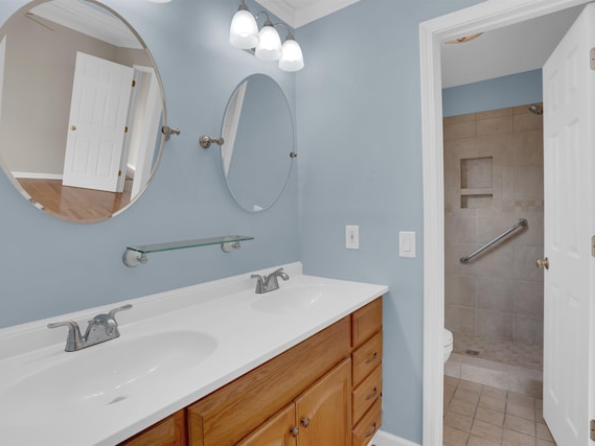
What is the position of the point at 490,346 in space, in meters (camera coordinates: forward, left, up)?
(2.78, -1.70, -1.08)

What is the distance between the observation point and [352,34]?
1.69m

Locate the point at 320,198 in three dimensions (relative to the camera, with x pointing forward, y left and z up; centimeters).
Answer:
(185, -13, 14)

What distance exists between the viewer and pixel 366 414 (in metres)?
1.48

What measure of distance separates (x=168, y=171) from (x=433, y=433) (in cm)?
167

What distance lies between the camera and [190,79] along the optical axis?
136 centimetres

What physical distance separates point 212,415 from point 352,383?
768mm

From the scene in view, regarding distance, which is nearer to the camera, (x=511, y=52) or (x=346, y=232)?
(x=346, y=232)

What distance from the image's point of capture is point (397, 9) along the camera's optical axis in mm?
1544

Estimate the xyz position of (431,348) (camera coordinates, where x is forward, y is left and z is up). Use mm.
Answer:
(1501, -632, -591)

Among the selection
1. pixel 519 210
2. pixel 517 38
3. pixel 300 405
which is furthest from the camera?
pixel 519 210

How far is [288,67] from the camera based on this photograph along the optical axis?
166cm

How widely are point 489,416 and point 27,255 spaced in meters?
2.37

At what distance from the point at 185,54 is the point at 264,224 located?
848mm

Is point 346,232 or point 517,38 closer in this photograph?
point 346,232

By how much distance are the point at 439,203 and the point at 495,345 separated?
205 cm

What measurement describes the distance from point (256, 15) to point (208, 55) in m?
0.44

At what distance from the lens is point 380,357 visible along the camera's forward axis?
1603 mm

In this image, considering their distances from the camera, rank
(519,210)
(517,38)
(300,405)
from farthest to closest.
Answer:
1. (519,210)
2. (517,38)
3. (300,405)

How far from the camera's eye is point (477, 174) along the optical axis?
2.93 m

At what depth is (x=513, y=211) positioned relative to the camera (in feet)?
9.03

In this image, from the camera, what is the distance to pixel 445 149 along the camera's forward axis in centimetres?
304
